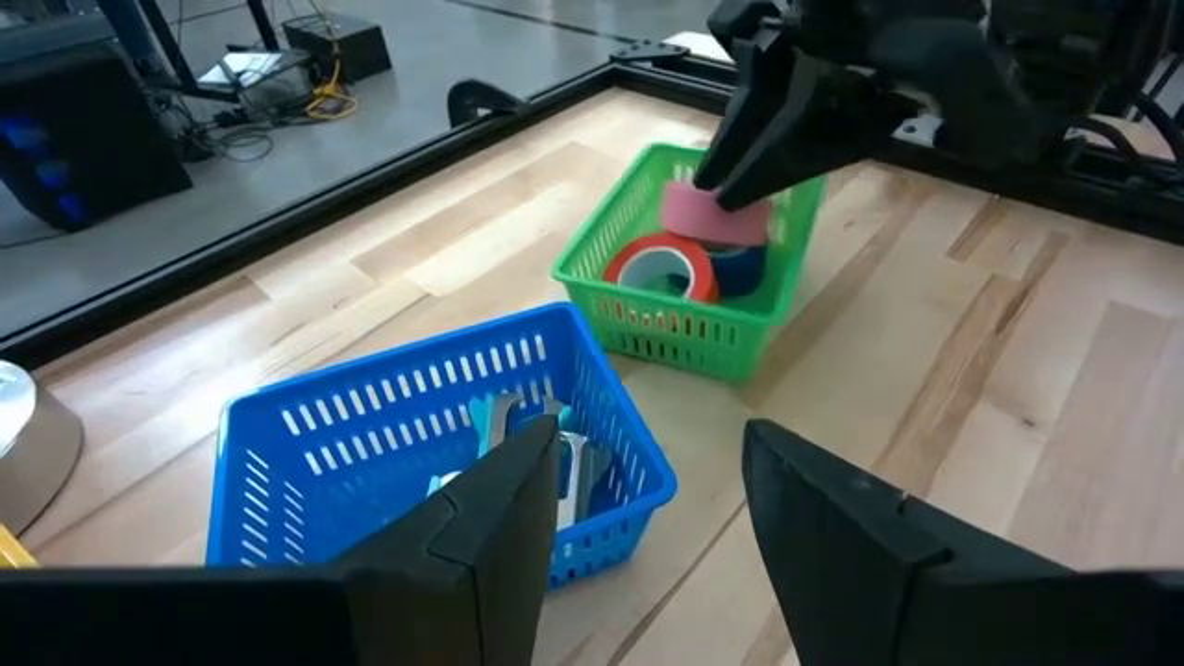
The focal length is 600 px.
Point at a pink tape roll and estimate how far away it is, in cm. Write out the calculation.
Location: (696, 219)
Opposite edges: (663, 205), (766, 227)
Apparent size = √((766 − 663)² + (227 − 205)²) = 105 px
Actual size ≈ 5.6 cm
Distance = focal length × actual size ÷ apparent size = 600 × 5.6 ÷ 105 = 32.0 cm
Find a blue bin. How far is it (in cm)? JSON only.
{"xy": [339, 441], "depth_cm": 26.8}
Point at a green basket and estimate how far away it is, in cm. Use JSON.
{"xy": [705, 339], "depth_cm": 29.4}
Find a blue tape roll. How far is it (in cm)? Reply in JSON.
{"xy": [737, 261], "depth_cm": 33.2}
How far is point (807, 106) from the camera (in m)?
0.268
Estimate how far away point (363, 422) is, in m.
0.268
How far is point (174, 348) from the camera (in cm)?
35.6
